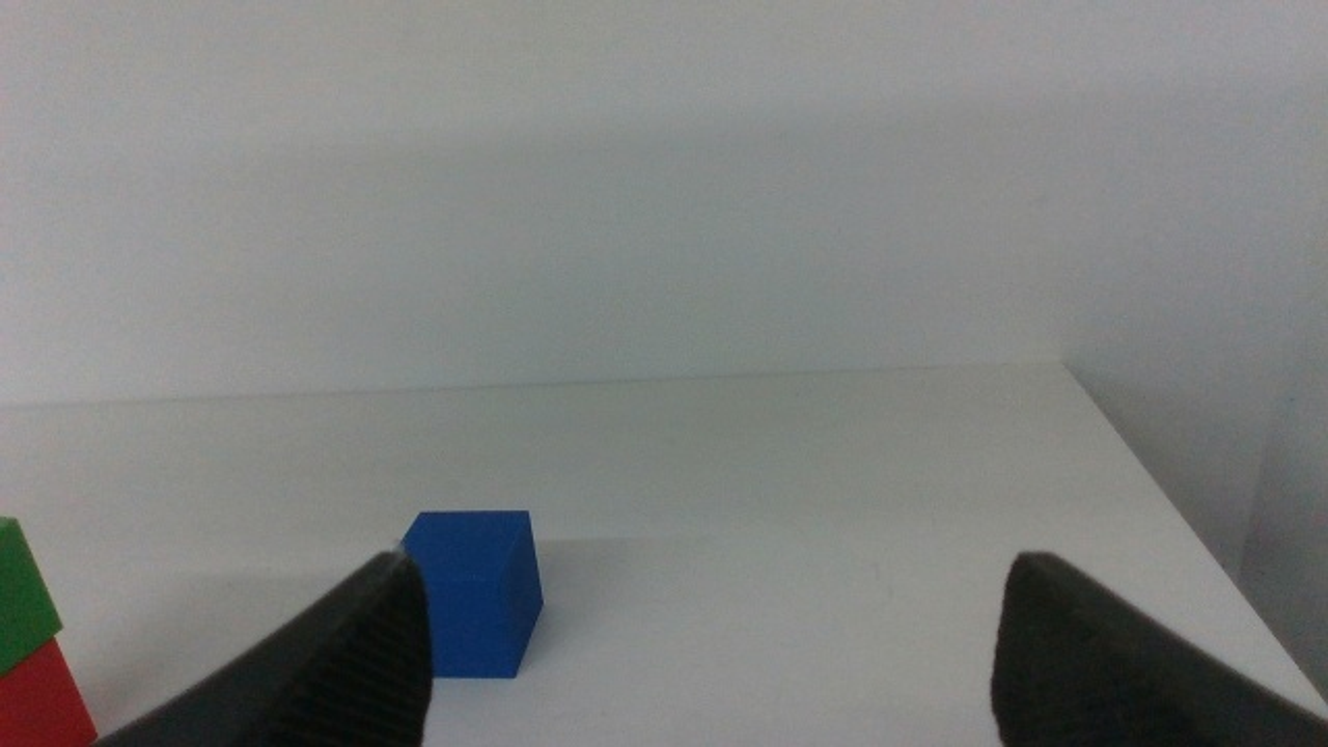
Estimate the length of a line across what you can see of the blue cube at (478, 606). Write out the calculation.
True size ≈ 7.1 cm
Edges: (463, 512), (491, 678)
Apparent size = sqrt((491 - 463)^2 + (678 - 512)^2) = 168 px
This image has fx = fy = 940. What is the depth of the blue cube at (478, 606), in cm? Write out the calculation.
Depth = focal length * true size / apparent size = 940 * 7.1 / 168 = 39.7 cm
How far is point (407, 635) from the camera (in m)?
0.11
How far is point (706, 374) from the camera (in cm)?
65.6
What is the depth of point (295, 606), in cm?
44.6
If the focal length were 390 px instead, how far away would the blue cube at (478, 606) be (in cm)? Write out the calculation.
Depth = focal length * true size / apparent size = 390 * 7.1 / 168 = 16.5 cm
